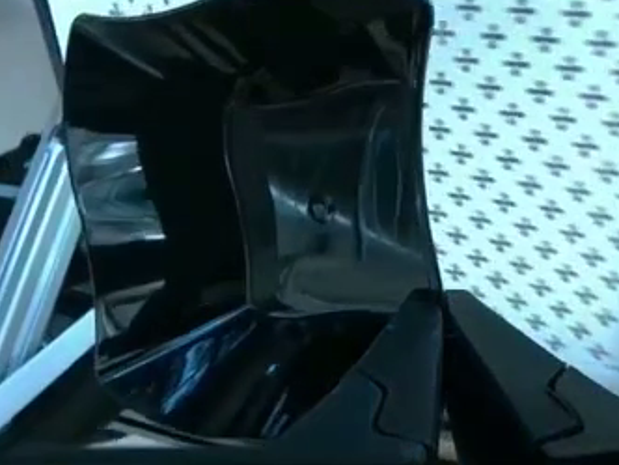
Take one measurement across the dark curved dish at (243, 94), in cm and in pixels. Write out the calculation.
True size ≈ 7.8 cm
Opposite edges: (81, 209), (424, 199)
Apparent size = √((424 - 81)² + (209 - 199)²) = 343 px
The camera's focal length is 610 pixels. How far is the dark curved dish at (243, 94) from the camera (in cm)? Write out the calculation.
Distance from the camera = focal length × true size / apparent size = 610 × 7.8 / 343 = 13.9 cm
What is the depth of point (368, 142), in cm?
13.2
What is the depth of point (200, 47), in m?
0.132
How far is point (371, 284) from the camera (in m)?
0.136
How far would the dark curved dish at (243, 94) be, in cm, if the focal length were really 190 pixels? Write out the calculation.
Distance from the camera = focal length × true size / apparent size = 190 × 7.8 / 343 = 4.3 cm
